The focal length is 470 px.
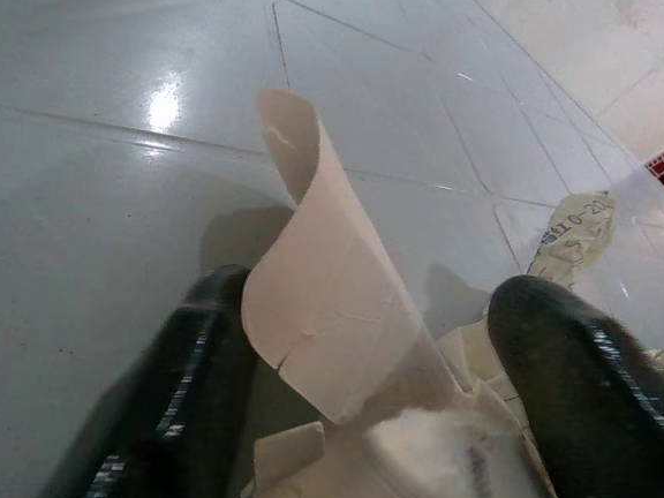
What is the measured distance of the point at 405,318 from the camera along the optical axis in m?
0.10

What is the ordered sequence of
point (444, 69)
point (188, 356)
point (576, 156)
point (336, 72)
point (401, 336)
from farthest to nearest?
point (576, 156), point (444, 69), point (336, 72), point (401, 336), point (188, 356)

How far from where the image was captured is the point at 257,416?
0.08 meters

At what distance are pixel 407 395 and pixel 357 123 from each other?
0.401 ft

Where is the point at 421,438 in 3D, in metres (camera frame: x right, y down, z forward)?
(0.017, 0.035, 0.086)

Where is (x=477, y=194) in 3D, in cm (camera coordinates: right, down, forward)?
(6.8, -2.6, 21.8)

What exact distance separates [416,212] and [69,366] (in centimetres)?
12.5

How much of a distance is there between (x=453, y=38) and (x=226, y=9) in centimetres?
21.8

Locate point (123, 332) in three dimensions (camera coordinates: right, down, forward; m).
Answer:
(-0.038, 0.015, 0.088)

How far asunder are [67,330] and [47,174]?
0.04 meters

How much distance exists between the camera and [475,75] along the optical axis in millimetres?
325

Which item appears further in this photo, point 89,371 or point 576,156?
point 576,156

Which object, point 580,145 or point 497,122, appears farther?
point 580,145

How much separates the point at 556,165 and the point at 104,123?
0.966 ft

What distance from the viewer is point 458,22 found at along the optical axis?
1.252 feet

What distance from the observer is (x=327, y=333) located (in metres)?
0.09

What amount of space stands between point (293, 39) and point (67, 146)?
12.1cm

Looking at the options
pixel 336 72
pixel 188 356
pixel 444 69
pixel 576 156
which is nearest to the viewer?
pixel 188 356

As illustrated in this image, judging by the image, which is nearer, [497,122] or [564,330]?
[564,330]

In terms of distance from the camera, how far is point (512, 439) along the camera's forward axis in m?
0.09

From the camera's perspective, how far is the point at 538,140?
0.33 m

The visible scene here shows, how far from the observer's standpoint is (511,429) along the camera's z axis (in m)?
0.09

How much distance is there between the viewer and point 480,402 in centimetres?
10.0
